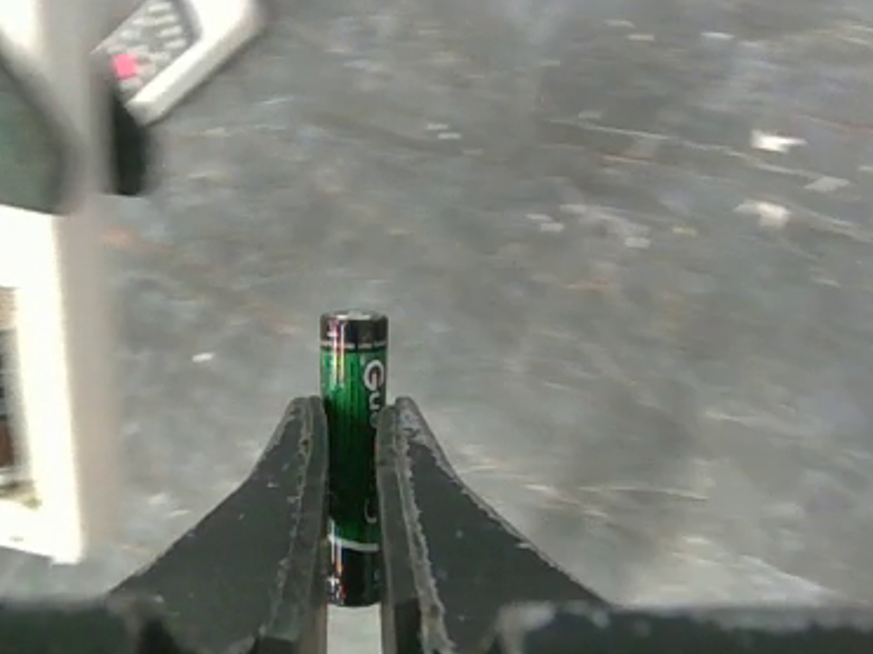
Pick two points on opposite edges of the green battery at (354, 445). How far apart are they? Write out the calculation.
Real span ≈ 4.2 cm
Edges: (354, 311), (354, 605)
Span in pixels = 605 − 311 = 294 px
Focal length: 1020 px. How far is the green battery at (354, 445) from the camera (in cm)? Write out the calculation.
Distance from the camera = focal length × real span ÷ span in pixels = 1020 × 4.2 ÷ 294 = 14.6 cm
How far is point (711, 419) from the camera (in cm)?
30.0
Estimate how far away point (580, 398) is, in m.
0.324
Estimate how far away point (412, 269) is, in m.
0.375
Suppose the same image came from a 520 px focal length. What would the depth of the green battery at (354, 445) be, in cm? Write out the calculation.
Distance from the camera = focal length × real span ÷ span in pixels = 520 × 4.2 ÷ 294 = 7.4 cm
